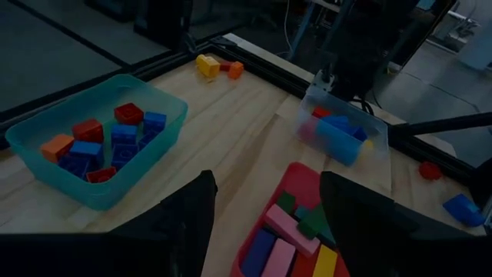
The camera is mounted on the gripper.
Operator: If the camera were pointing due south, would the yellow block at (327, 257) be east or west of the orange block at (55, 148)?
Robot: west
Operator: Would a robot be mistaken if it reported that the yellow block at (327, 257) appears right of the orange block at (55, 148) in the camera image?
Robot: no
Operator: If you numbered the red block at (128, 115) and the blue block at (254, 264) from right to left, which would get number 1: the red block at (128, 115) or the blue block at (254, 264)?
Robot: the blue block
Operator: If detections are sorted by top-left-origin y in ascending order, which comes first, the blue block at (254, 264) or the red block at (128, 115)?
Robot: the red block
